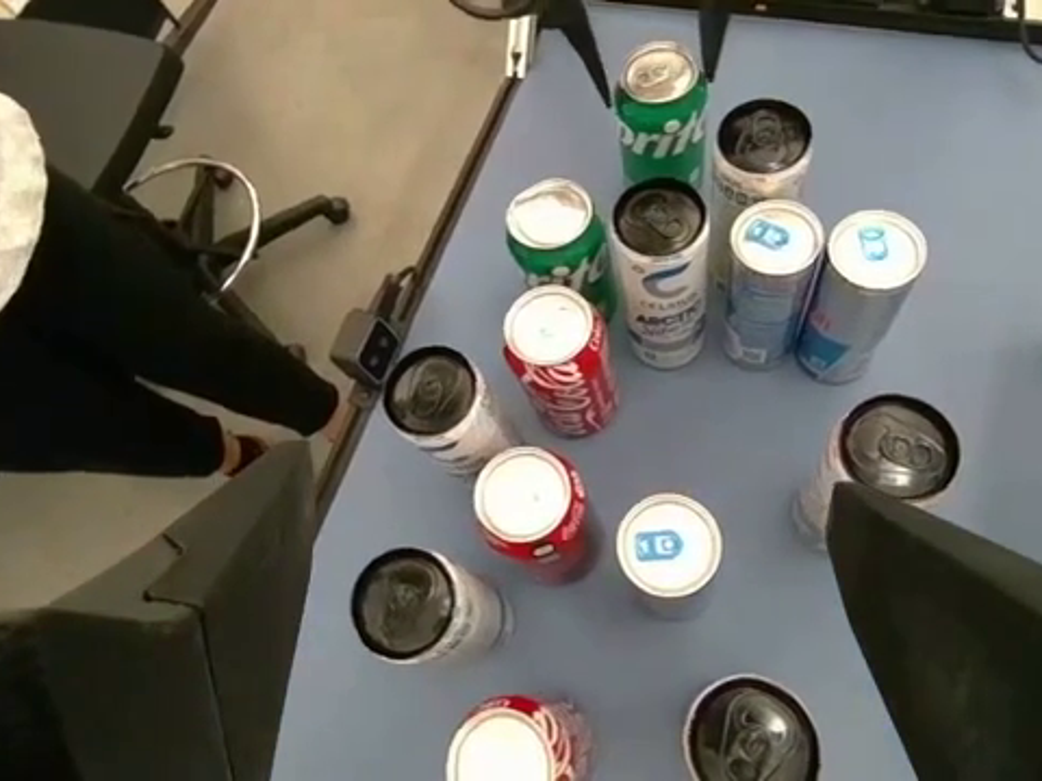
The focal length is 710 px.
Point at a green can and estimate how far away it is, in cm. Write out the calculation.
Pixel: (663, 87)
Opposite edges: (614, 112), (703, 115)
Size in the image = √((703 − 614)² + (115 − 112)²) = 89 px
True size ≈ 6.3 cm
Depth = focal length × true size ÷ size in the image = 710 × 6.3 ÷ 89 = 50.3 cm
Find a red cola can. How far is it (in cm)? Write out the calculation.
Pixel: (552, 324)
Opposite edges: (523, 385), (607, 334)
Size in the image = √((607 − 523)² + (385 − 334)²) = 98 px
True size ≈ 6.0 cm
Depth = focal length × true size ÷ size in the image = 710 × 6.0 ÷ 98 = 43.5 cm
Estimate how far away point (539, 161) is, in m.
0.635
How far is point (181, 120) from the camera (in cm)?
212.4
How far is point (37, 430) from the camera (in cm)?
80.6
